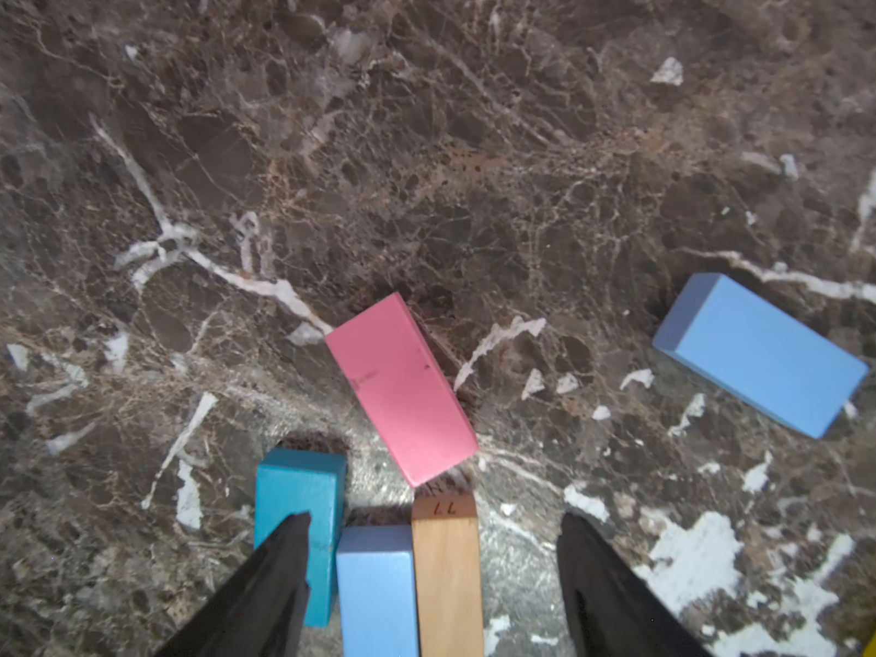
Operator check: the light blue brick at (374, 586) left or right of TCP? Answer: Should be left.
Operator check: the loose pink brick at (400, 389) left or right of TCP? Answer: Should be left.
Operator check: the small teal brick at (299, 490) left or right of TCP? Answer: Should be left.
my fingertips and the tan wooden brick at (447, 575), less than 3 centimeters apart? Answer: no
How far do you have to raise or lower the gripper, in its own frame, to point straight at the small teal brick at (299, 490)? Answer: Go 22 millimeters down.
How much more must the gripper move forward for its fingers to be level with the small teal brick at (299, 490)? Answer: Roughly 32 millimeters.
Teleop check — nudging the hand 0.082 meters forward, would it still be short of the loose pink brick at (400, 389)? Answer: no
